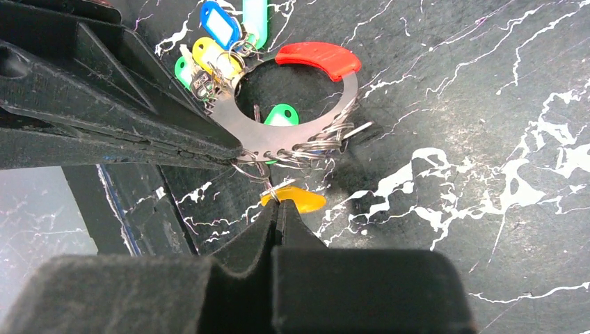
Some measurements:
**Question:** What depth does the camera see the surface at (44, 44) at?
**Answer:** about 4.3 inches

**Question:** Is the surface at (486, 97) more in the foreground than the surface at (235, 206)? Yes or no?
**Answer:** yes

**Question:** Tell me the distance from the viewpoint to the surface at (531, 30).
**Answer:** about 6.6 inches

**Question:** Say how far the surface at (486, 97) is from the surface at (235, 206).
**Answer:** about 7.6 inches

